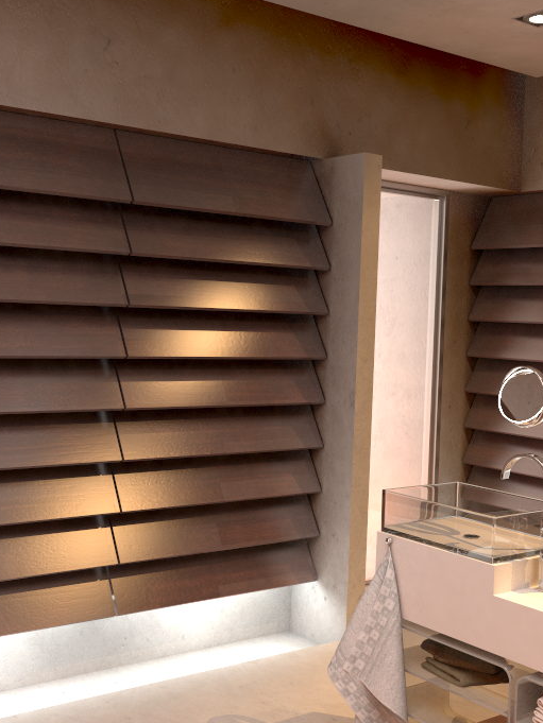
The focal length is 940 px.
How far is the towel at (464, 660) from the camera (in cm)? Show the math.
Edges: (426, 647), (497, 674)
Actual size ≈ 22.0 cm
Size in the image = √((497 − 426)² + (674 − 647)²) = 76 px
Depth = focal length × actual size / size in the image = 940 × 22.0 / 76 = 272.1 cm
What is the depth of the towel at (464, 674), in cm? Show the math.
Edges: (421, 664), (508, 681)
Actual size ≈ 25.4 cm
Size in the image = √((508 − 421)² + (681 − 664)²) = 89 px
Depth = focal length × actual size / size in the image = 940 × 25.4 / 89 = 268.3 cm
